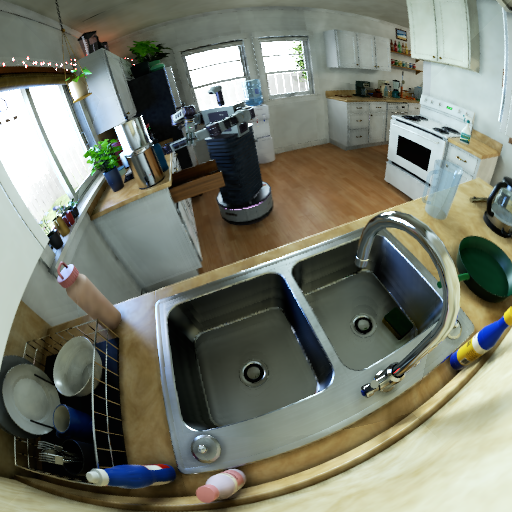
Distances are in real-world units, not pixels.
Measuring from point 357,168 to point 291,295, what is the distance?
303.5 cm

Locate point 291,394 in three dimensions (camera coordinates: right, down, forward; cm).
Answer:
(10.1, 39.4, 57.1)

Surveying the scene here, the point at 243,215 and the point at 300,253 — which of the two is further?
the point at 243,215

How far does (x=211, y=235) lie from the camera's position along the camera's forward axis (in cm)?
236.5

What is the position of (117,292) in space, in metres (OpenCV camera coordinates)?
(-0.974, 0.257, 1.410)

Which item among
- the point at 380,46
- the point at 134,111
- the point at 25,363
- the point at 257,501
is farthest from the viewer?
the point at 380,46

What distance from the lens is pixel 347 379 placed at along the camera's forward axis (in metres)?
0.426

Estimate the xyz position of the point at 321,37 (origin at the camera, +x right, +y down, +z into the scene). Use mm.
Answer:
(1057, -3527, 2429)

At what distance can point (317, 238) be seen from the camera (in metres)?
0.754

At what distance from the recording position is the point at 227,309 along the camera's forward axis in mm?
731

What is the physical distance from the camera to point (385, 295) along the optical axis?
735 millimetres

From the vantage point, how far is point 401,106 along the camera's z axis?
3.002m

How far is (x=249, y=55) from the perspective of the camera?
8.082ft

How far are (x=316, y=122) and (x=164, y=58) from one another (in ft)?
8.856

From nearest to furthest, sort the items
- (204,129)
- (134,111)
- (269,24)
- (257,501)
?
(257,501) → (204,129) → (134,111) → (269,24)

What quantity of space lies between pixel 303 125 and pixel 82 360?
4.153 metres

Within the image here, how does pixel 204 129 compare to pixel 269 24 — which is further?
pixel 269 24

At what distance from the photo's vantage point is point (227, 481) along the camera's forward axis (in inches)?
9.44

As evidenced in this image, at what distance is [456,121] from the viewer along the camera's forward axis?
1564 millimetres

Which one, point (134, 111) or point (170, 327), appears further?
point (134, 111)

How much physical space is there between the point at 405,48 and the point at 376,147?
2.436m

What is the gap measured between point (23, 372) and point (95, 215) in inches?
46.66

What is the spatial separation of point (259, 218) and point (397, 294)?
1743mm
